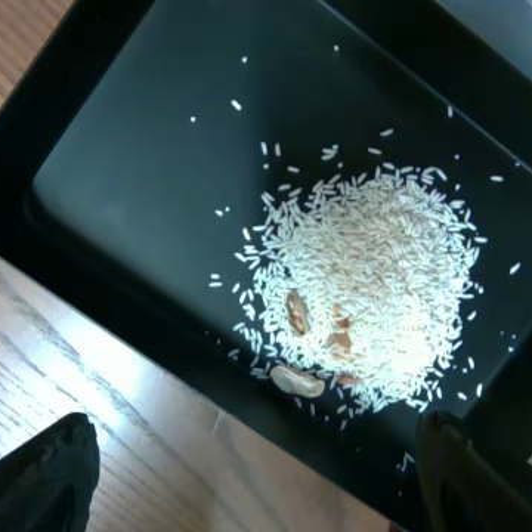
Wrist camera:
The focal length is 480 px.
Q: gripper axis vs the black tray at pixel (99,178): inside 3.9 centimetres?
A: no
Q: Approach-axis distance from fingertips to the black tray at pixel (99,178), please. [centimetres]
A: 15.3 centimetres
